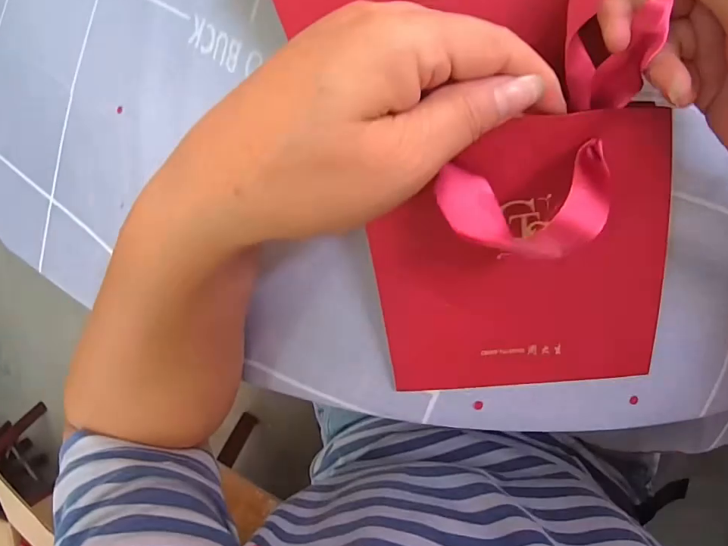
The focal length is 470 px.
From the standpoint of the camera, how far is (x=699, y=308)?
0.20m

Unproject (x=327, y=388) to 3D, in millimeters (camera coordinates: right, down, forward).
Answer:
(-21, 66, 262)

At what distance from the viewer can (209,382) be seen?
22.7cm

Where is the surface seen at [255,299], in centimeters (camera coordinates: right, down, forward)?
(-6.2, 1.5, 26.5)

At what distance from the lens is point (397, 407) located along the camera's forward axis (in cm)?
25.0

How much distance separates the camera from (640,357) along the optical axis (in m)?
0.21

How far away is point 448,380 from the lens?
22.9cm

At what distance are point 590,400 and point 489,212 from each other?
0.420ft

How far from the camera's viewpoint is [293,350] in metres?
0.26

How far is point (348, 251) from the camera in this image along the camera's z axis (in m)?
0.24

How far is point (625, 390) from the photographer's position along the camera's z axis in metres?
0.22

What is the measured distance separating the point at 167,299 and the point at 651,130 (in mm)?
204

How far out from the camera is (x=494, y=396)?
0.777 ft

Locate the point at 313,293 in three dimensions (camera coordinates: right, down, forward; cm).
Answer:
(-2.7, 1.1, 25.4)
